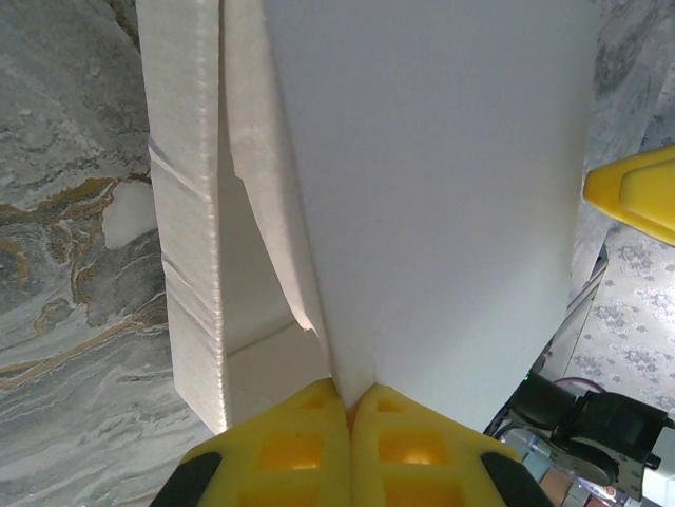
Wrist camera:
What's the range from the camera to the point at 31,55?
around 85 mm

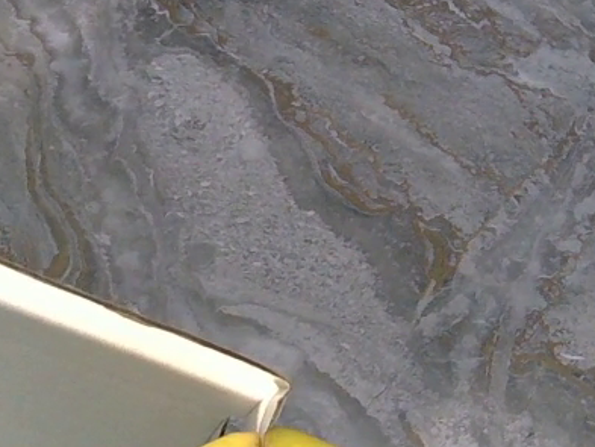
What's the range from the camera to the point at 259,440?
around 86 mm

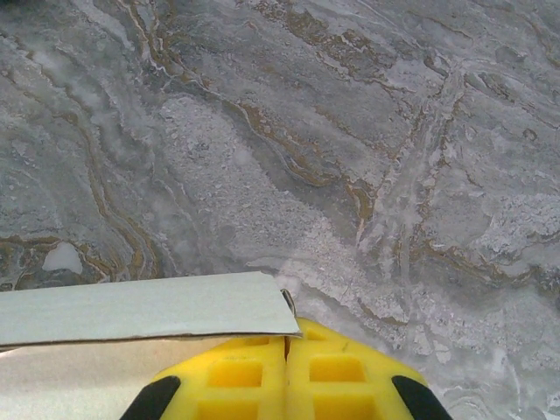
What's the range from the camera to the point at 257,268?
around 225 mm

